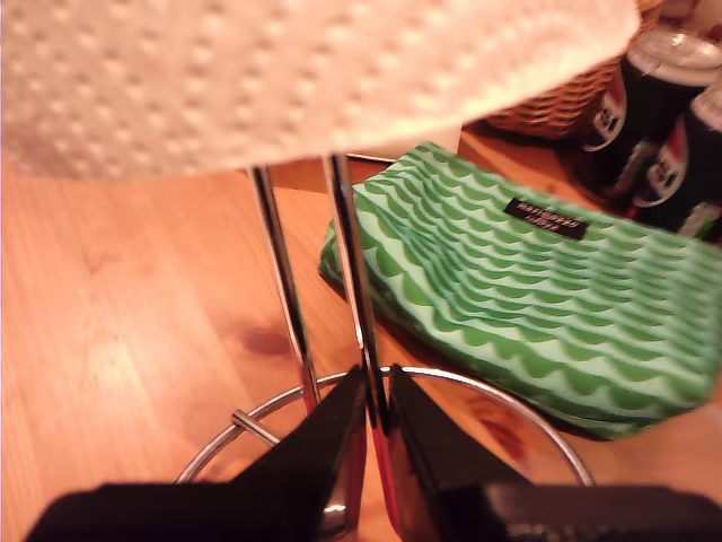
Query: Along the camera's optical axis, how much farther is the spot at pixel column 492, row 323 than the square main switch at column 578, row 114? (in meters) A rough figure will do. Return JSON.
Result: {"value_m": null}
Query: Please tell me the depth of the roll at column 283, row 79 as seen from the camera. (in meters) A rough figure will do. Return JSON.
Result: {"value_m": 0.06}
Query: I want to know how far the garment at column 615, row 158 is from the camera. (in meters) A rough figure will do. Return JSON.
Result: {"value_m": null}
